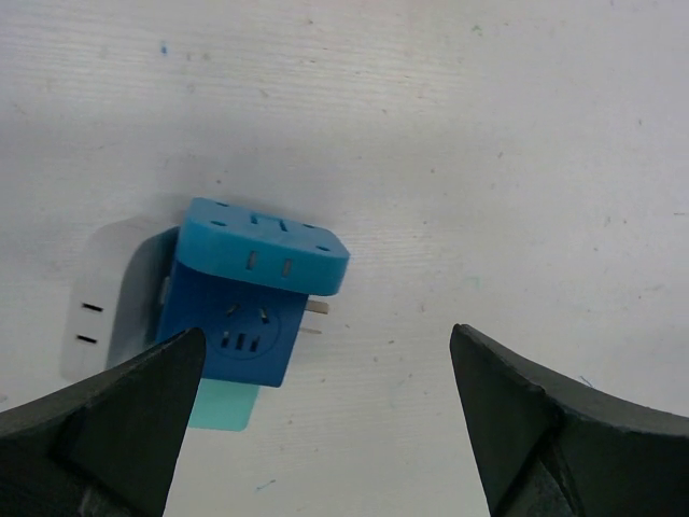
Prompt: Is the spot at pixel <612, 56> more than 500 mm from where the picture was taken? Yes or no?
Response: No.

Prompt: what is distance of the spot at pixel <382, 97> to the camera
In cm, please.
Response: 22.2

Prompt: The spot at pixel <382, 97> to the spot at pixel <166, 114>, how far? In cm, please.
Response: 10.9

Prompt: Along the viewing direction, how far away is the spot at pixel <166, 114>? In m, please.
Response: 0.199

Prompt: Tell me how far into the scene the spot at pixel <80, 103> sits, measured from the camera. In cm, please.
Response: 18.9

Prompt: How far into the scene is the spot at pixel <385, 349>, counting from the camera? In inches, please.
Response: 10.8

